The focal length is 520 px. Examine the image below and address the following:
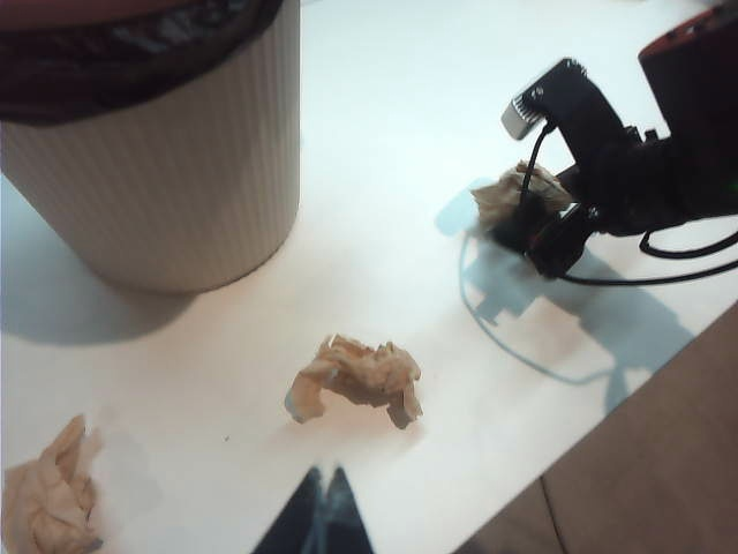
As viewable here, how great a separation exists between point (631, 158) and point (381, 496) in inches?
10.56

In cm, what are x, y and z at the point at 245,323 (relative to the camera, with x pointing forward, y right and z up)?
(40.1, -10.2, -3.5)

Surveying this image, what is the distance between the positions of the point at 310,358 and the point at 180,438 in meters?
0.102

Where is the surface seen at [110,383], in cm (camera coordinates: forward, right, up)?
(37.0, -18.9, -7.4)

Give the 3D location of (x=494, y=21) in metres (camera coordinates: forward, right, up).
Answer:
(0.629, 0.138, 0.307)

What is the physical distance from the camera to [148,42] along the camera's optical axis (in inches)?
7.70

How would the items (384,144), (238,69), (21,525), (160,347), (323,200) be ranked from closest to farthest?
1. (238,69)
2. (21,525)
3. (160,347)
4. (323,200)
5. (384,144)

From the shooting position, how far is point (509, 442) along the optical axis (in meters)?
0.365

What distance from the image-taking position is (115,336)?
38.9 cm

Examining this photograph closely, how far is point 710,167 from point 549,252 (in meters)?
0.100

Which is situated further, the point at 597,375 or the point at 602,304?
the point at 602,304

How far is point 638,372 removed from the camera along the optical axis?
399 mm

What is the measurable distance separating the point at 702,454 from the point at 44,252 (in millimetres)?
1259

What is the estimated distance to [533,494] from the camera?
106.7 cm

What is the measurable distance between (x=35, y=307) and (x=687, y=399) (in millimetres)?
1271

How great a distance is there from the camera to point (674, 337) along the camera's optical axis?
0.417 metres

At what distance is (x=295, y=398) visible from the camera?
355mm

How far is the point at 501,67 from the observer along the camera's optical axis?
0.584 metres

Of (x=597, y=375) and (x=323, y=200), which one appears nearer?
(x=597, y=375)

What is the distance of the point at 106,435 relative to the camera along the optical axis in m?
0.351

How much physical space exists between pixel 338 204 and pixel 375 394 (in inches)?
6.98

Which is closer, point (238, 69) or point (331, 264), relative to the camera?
point (238, 69)

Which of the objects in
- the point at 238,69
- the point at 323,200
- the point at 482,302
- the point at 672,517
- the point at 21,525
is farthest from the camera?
the point at 672,517
